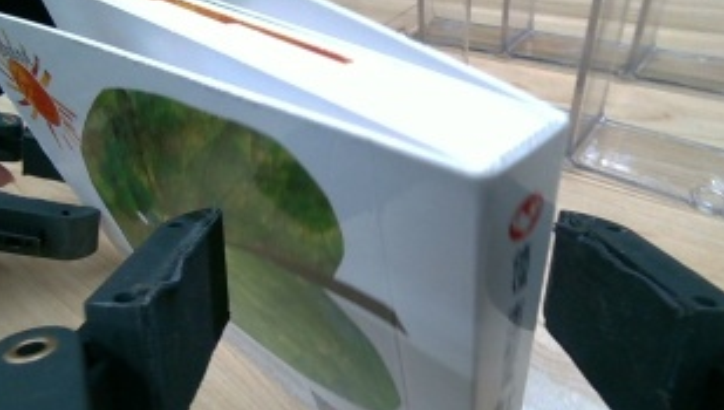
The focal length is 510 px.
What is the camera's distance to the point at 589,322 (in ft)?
0.286

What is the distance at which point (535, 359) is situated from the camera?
0.580 ft

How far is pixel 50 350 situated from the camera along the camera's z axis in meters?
0.061

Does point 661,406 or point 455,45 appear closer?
point 661,406

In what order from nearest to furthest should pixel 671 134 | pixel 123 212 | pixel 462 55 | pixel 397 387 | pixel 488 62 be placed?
pixel 397 387
pixel 123 212
pixel 671 134
pixel 462 55
pixel 488 62

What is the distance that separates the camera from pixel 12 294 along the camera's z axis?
23.3cm

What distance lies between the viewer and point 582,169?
0.252 m

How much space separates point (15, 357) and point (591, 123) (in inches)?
10.19

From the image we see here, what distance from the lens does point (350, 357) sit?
118 millimetres

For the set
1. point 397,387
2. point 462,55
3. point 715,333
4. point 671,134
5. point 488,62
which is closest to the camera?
point 715,333

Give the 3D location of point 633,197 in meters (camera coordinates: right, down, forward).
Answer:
(0.122, -0.003, 0.232)

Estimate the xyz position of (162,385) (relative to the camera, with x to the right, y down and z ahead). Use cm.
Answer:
(-2.7, 2.5, 6.7)

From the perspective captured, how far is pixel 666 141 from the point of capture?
0.260m

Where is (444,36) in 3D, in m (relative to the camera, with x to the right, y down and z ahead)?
(0.043, -0.089, 0.273)

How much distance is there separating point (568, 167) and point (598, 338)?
18.4 centimetres

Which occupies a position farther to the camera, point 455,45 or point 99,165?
point 455,45

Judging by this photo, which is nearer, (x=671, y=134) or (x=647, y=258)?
(x=647, y=258)

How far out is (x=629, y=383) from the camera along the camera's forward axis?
78 millimetres

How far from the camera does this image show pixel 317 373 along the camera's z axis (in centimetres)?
14.7

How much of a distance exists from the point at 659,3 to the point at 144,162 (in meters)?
0.301

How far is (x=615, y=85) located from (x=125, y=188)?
0.897 ft
